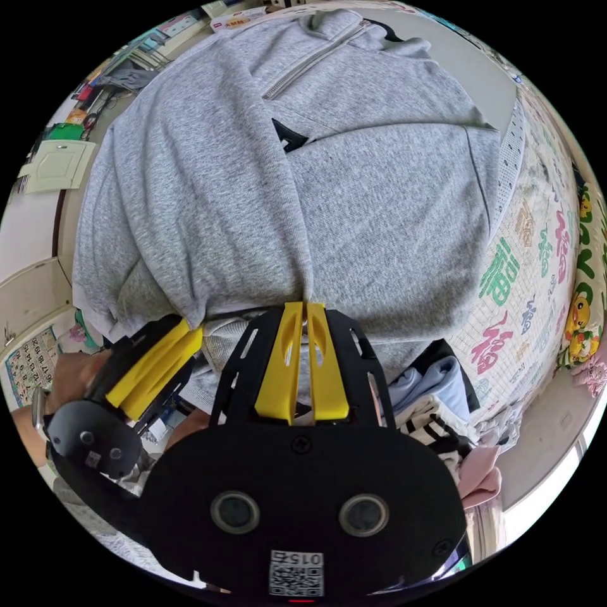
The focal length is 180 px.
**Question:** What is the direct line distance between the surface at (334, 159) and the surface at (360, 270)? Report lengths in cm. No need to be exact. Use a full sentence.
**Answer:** In the real scene, the surface at (334, 159) and the surface at (360, 270) are separated by 13 centimetres, point to point.

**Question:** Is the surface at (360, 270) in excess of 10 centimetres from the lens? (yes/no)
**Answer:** Yes.

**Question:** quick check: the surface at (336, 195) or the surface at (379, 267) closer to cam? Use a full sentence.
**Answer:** From the camera's viewpoint, the closer of the surface at (336, 195) and the surface at (379, 267) is the surface at (336, 195).

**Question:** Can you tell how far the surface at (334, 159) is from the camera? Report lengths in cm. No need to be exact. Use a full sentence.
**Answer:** The surface at (334, 159) appears at a camera distance of 15 centimetres.

